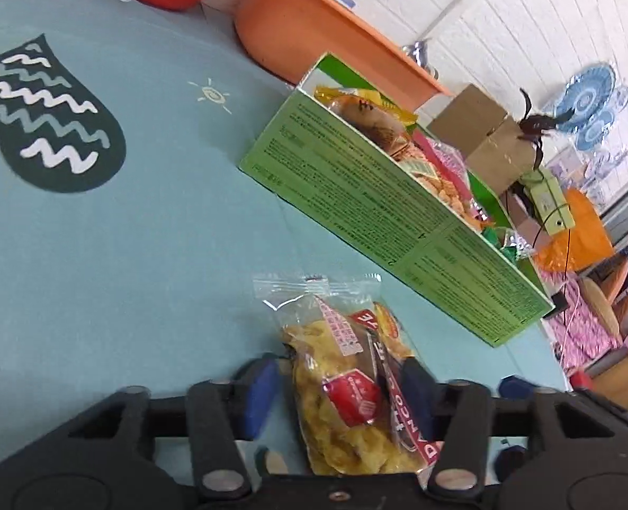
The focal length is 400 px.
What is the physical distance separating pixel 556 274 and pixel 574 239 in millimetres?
218

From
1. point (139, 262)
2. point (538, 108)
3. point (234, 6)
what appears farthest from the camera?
point (538, 108)

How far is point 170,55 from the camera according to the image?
31.0cm

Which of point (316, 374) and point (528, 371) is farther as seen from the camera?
point (528, 371)

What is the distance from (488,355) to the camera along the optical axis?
30.8 centimetres

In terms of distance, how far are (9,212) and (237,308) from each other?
4.45 inches

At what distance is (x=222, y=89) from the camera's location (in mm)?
324

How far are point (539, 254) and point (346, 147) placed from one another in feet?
4.03

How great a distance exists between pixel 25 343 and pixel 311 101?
0.629 ft

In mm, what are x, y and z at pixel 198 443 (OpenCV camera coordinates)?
(-24, 37, 70)

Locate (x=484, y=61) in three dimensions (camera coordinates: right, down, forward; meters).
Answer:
(0.393, -0.463, 0.787)

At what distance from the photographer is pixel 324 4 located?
365mm

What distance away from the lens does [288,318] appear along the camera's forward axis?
0.15 meters

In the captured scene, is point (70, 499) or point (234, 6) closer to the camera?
point (70, 499)

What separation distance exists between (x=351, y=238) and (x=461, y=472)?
0.22m

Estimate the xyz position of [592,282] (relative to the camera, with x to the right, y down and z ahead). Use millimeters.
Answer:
(1425, 131, 1657)

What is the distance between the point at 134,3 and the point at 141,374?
16.84 inches

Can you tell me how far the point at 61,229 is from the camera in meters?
0.14

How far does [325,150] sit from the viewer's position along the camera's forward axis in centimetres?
23.7

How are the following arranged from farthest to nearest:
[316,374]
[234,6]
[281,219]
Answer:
[234,6] → [281,219] → [316,374]

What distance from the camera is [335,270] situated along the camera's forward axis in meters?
0.25

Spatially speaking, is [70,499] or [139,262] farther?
[139,262]

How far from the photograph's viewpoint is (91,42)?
0.807 feet
